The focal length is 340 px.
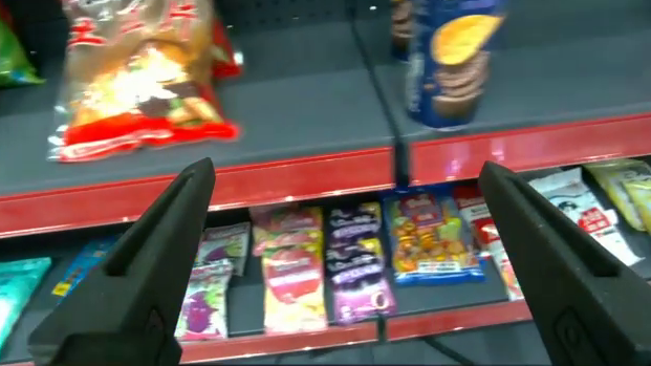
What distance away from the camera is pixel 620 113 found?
31.1 cm

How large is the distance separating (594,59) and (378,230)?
43.6 centimetres

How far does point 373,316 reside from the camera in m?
0.59

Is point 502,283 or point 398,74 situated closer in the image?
point 398,74

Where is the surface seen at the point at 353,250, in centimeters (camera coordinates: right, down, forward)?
(5.4, 13.0, 67.3)

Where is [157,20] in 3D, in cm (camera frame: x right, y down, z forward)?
(-15.8, -15.3, 32.6)

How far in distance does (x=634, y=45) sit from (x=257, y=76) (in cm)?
42.7

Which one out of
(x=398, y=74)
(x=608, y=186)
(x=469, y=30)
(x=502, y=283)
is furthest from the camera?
(x=608, y=186)

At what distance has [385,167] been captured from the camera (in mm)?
315

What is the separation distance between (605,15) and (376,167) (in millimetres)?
398

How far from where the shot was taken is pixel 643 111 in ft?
1.02

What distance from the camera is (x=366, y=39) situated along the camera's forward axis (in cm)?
45.8

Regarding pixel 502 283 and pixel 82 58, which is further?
pixel 502 283

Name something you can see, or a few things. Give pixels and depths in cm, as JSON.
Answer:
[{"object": "blue can", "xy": [449, 56], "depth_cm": 26.4}]

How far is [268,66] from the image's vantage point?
0.43 m

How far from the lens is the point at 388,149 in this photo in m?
0.31

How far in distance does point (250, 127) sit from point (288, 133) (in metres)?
0.04

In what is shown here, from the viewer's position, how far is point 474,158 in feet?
1.03
